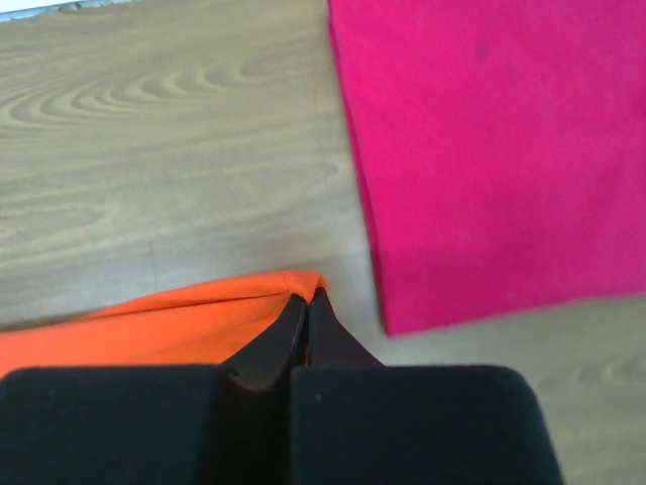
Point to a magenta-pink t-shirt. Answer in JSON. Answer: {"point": [485, 152]}
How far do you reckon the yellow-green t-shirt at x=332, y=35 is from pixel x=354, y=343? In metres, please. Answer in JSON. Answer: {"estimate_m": null}
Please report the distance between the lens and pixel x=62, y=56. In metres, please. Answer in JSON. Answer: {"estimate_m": 0.259}
